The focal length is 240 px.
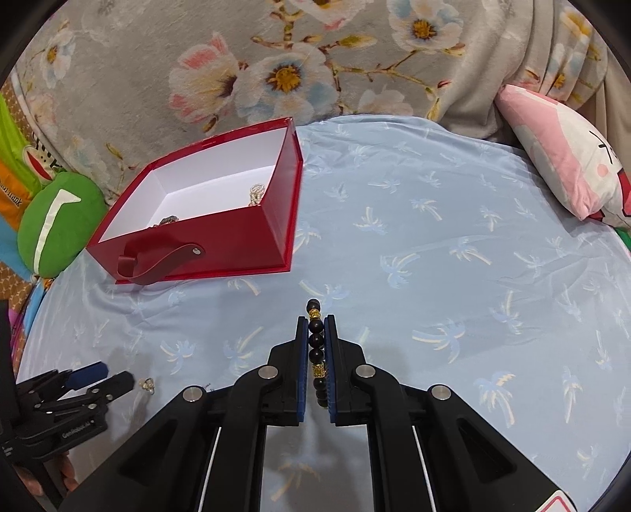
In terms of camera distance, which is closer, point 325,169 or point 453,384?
point 453,384

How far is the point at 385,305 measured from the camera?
0.732 ft

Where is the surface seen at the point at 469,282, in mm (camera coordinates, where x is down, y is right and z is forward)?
(18, 159, 221)

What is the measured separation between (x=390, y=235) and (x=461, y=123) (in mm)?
407

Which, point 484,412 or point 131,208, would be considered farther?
point 131,208

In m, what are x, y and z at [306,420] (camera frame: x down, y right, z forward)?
(0.121, -0.008, 0.163)

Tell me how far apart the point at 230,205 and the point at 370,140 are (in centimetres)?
28.0

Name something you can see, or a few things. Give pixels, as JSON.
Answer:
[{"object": "beaded bracelet", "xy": [316, 347]}]

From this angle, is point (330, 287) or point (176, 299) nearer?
point (330, 287)

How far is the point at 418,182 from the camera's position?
354 millimetres

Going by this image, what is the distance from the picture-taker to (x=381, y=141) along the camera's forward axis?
1.334ft

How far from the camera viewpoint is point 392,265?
0.254 metres

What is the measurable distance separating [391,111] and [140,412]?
2.245ft

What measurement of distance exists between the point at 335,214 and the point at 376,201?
2.59 inches

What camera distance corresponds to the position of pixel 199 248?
24.7cm

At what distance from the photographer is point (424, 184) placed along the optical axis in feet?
1.144

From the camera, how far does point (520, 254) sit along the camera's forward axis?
0.229m

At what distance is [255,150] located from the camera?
399 mm
